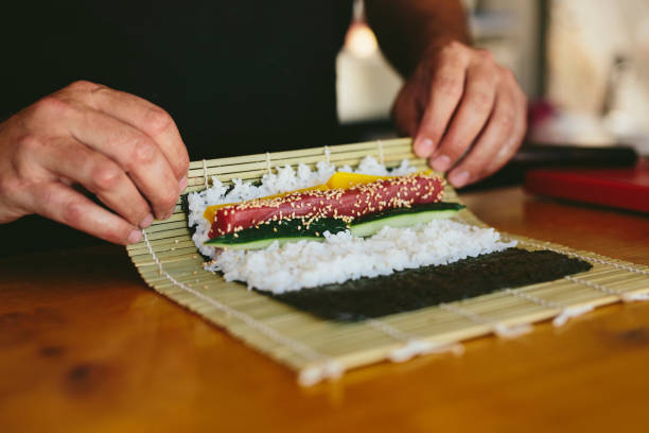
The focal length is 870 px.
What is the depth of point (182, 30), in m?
0.787
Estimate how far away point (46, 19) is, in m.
0.745
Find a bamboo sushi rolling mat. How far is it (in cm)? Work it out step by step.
Position in the image: (373, 333)
Opposite edges: (136, 265), (645, 299)
Size in the image = √((645 - 136)² + (299 - 265)²) = 510 px
Real size ≈ 27.8 cm
Distance from the camera = focal length × real size / size in the image = 870 × 27.8 / 510 = 47.4 cm
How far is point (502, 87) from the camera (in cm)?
75.9
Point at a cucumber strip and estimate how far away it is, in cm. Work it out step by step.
Position in the image: (332, 227)
Opposite edges: (207, 244), (463, 206)
Size in the image = √((463 - 207)² + (244 - 206)²) = 259 px
Real size ≈ 16.7 cm
Distance from the camera = focal length × real size / size in the image = 870 × 16.7 / 259 = 56.1 cm
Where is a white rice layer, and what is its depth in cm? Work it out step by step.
Position in the image: (335, 246)
Opposite edges: (195, 234), (513, 243)
Size in the image = √((513 - 195)² + (243 - 234)²) = 318 px
Real size ≈ 19.8 cm
Distance from the camera = focal length × real size / size in the image = 870 × 19.8 / 318 = 54.2 cm
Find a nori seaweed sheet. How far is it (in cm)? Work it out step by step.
Position in the image: (431, 283)
Opposite edges: (262, 293), (590, 264)
Size in the image = √((590 - 262)² + (293 - 264)²) = 329 px
Real size ≈ 18.7 cm
Distance from the camera = focal length × real size / size in the image = 870 × 18.7 / 329 = 49.4 cm
